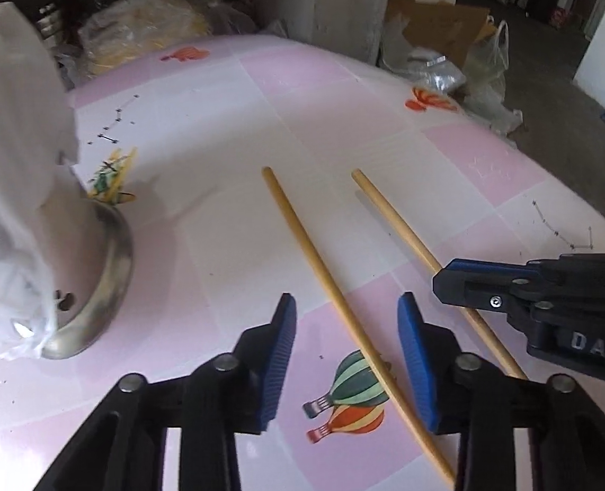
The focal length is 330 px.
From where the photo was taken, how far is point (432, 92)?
1.068ft

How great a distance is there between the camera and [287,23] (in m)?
0.423

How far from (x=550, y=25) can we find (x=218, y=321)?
15.329 feet

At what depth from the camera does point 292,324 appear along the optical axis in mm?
114

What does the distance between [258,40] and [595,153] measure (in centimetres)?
162.9

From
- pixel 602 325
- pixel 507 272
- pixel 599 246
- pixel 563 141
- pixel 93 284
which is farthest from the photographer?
pixel 563 141

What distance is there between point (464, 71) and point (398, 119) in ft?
3.356

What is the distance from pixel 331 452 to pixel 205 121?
0.848 ft

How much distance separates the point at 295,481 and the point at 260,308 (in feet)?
0.306

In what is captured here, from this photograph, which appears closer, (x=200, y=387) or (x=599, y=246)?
(x=200, y=387)

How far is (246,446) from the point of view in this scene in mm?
135

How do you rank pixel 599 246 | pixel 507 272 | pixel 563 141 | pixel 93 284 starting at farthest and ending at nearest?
pixel 563 141 → pixel 599 246 → pixel 93 284 → pixel 507 272

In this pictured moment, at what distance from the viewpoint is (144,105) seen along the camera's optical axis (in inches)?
10.85

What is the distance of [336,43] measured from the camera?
41.4cm

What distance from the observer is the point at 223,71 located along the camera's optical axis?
30.7 centimetres

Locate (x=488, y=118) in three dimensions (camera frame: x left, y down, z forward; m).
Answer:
(-0.675, -0.468, 0.989)

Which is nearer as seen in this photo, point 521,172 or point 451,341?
point 451,341

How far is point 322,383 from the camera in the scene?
0.152m

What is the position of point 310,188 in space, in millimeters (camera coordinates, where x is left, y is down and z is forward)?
(-5, -39, 218)

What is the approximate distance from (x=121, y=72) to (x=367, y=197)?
13.27 inches

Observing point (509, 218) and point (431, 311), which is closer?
point (431, 311)

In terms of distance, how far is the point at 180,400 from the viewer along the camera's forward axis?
0.076 meters

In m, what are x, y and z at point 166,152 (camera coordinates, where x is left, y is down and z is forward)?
(0.111, -0.072, 0.238)
